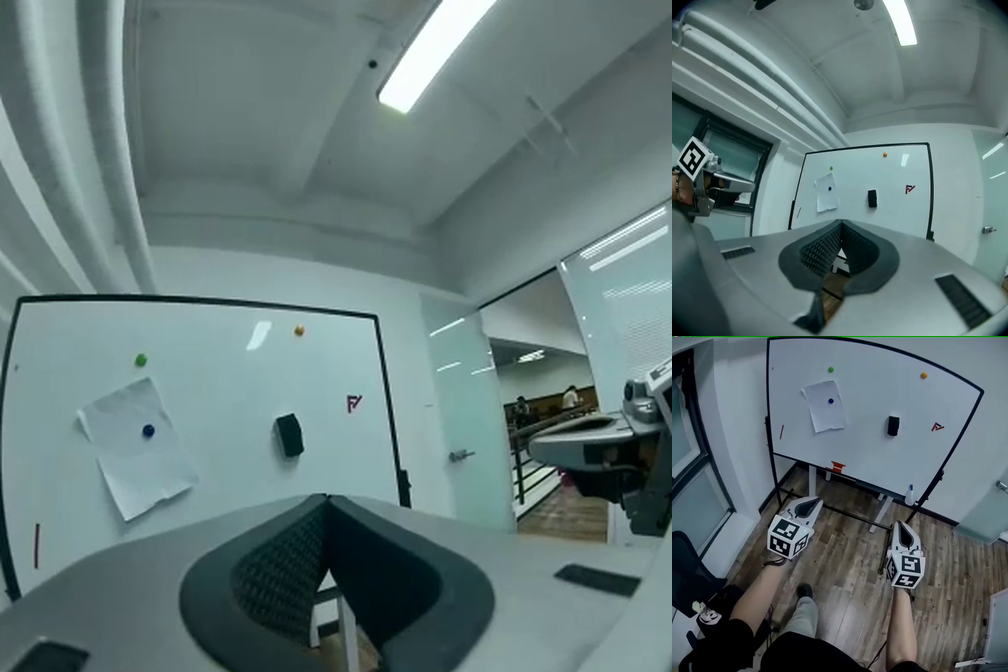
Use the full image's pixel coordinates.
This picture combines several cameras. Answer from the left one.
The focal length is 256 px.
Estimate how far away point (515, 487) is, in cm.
260.6
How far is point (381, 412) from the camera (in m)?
0.866
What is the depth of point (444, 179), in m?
2.115
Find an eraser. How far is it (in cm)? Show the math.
Position in the image: (288, 436)
Edges: (283, 415), (297, 455)
Size in pixels = √((297 − 283)² + (455 − 415)²) = 42 px
Physical size ≈ 11.7 cm
Distance = focal length × physical size / size in pixels = 256 × 11.7 / 42 = 71.3 cm
